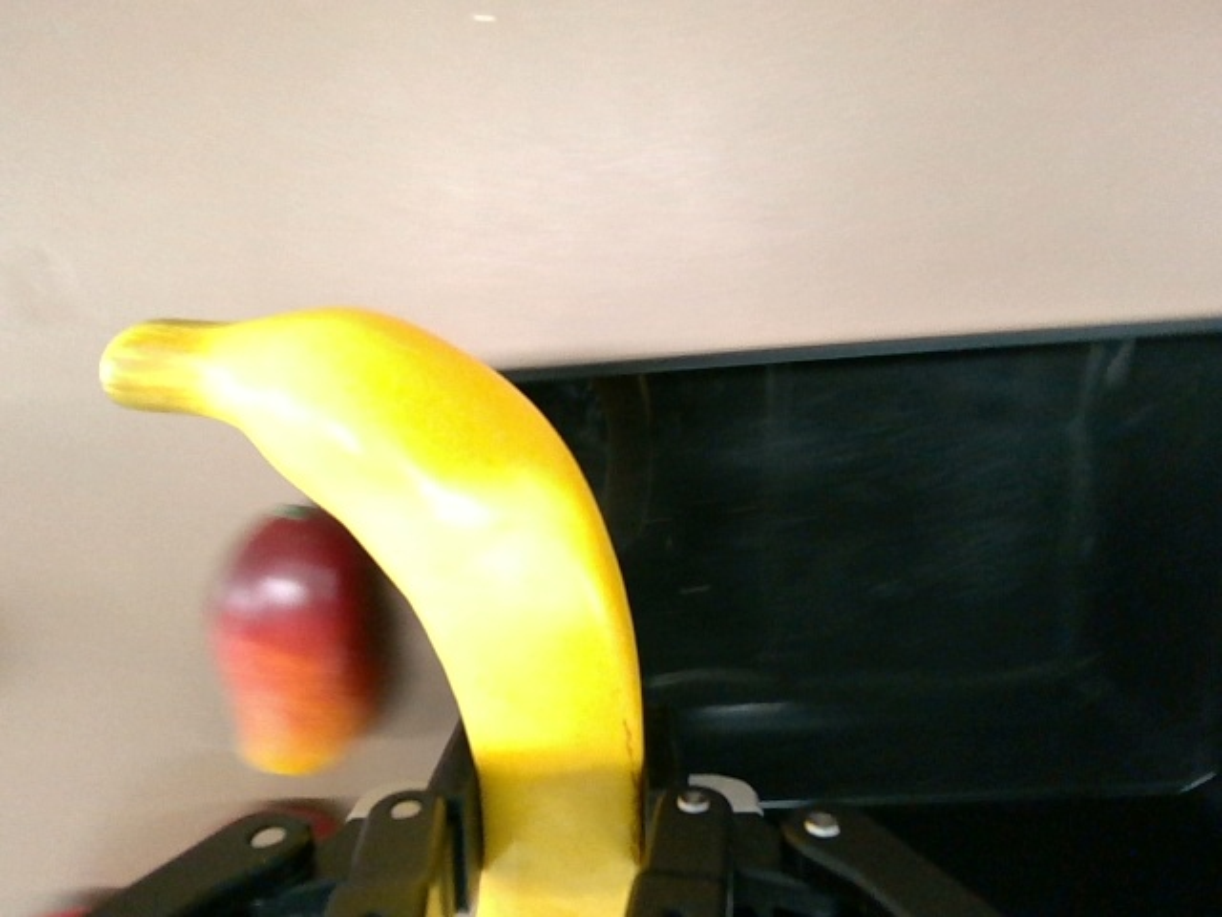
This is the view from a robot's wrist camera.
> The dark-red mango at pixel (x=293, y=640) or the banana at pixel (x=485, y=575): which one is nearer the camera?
the banana
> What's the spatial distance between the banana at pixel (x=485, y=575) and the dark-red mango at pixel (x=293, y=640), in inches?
8.3 inches
